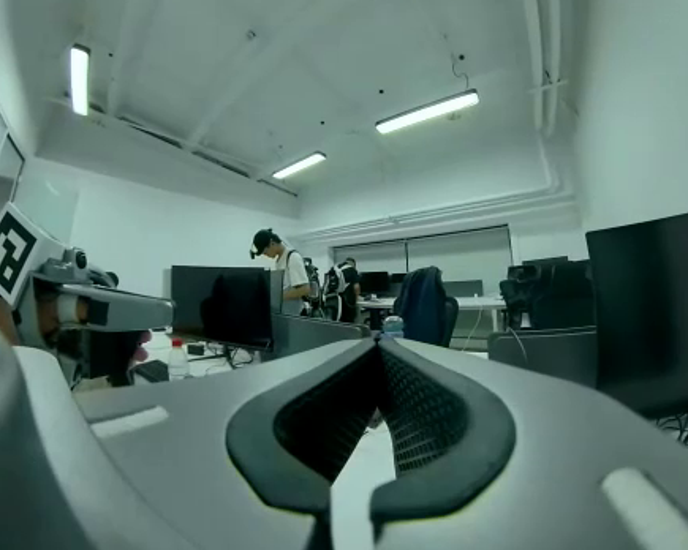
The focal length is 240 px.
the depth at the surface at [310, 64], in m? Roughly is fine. approximately 2.0 m
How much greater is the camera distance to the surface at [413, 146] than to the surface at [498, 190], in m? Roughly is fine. approximately 0.8 m
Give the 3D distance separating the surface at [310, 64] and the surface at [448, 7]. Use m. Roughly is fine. approximately 1.6 m
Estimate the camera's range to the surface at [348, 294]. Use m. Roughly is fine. approximately 3.5 m
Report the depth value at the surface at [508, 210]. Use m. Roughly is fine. approximately 2.8 m
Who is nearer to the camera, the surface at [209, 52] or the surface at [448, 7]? the surface at [448, 7]
